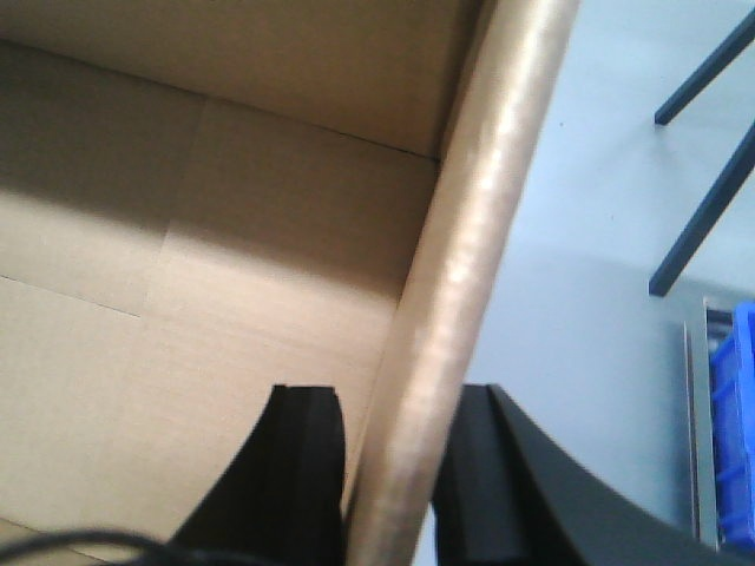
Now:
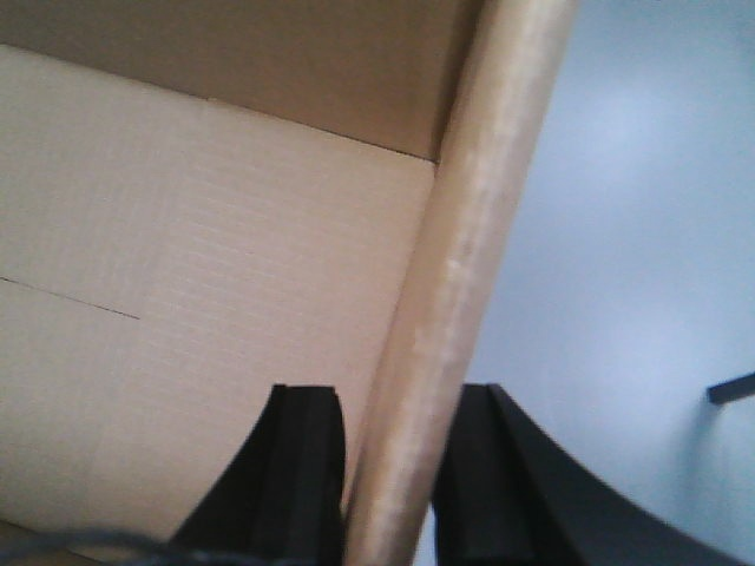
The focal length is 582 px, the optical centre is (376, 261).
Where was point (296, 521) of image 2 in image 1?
on the gripper
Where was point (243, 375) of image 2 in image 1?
[250, 374]
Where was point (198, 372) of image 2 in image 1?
[206, 370]
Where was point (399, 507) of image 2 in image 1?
moved
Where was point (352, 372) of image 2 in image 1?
[356, 370]
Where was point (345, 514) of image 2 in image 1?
on the gripper
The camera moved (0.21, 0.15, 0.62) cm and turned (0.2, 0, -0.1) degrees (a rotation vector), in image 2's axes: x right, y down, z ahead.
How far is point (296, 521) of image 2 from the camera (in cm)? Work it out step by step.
Same point in image 1: it moves with the camera, so can't triangulate
Estimated depth ≈ 7.4 cm
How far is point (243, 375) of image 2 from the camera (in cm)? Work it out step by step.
Same point in image 1: (250, 374)
Lens distortion: small
Corrected for the turn = (250, 374) rotated by (-0.2, 0, 0.1) degrees = (250, 376)
Parallax in x = 250 - 243 = 7 px, too small to triangulate
Estimated depth ≈ 29.3 cm
